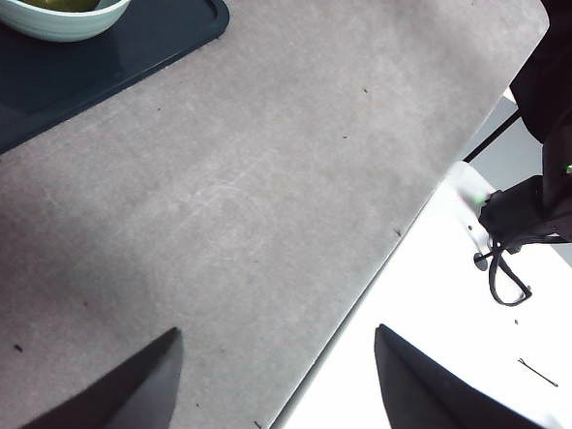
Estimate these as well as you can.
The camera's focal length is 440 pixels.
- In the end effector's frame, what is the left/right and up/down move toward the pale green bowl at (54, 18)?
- In the gripper frame, pointing the fingers straight at the pale green bowl at (54, 18) calls for a shift of 14.4 cm to the left and 10.0 cm up.
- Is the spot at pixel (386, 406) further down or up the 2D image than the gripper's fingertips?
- The spot at pixel (386, 406) is further down in the 2D image.
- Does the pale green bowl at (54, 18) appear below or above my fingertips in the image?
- In the image, the pale green bowl at (54, 18) is above the fingertips.
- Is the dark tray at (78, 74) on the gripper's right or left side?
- To reach the dark tray at (78, 74), the hand has to go left.
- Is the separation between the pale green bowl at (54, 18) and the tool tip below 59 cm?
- yes
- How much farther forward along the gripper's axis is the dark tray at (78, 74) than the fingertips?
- Counting only the direction the gripper points, the dark tray at (78, 74) is ahead of the jaw tips by 24.5 cm.
